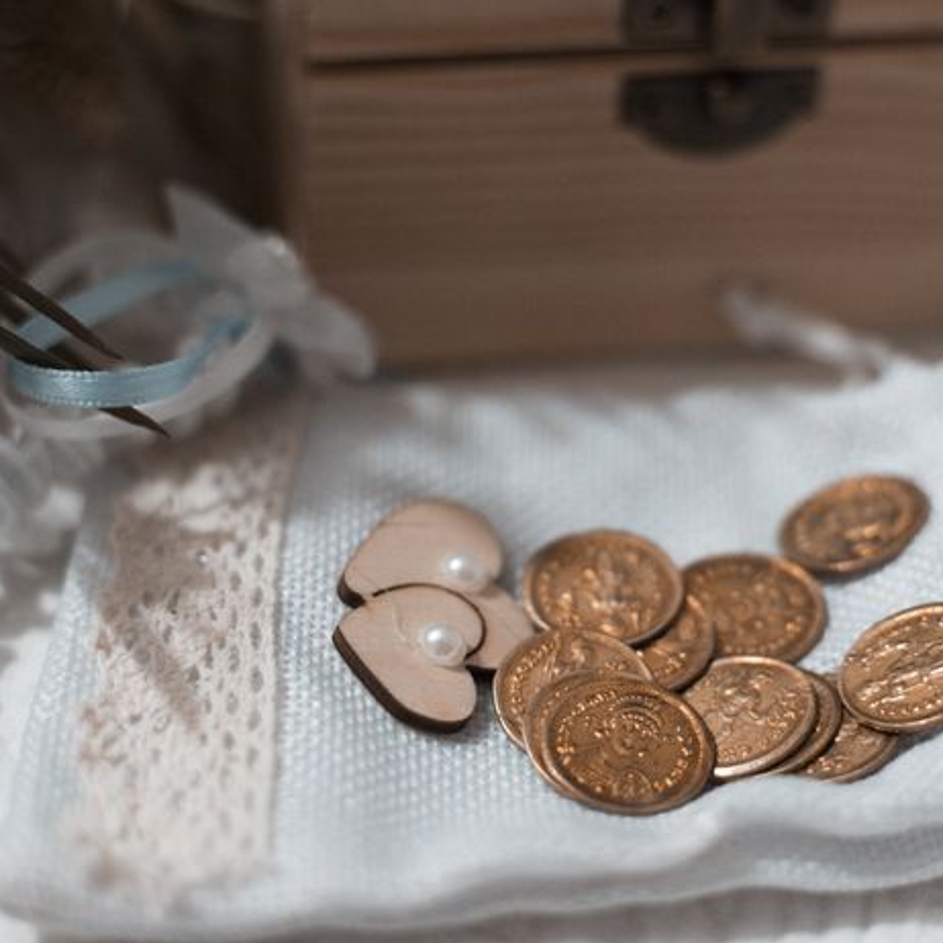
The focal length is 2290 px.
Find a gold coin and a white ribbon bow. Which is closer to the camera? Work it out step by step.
Gold coin: at (627, 746), depth ≈ 29.5 cm
White ribbon bow: at (274, 286), depth ≈ 33.8 cm
Comparison: 29.5 < 33.8
Answer: gold coin
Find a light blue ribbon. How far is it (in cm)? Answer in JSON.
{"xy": [123, 376], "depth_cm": 31.1}
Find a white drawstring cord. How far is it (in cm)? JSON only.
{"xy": [805, 335], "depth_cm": 37.3}
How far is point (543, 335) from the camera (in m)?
0.381
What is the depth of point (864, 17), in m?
0.355
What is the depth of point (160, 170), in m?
0.379
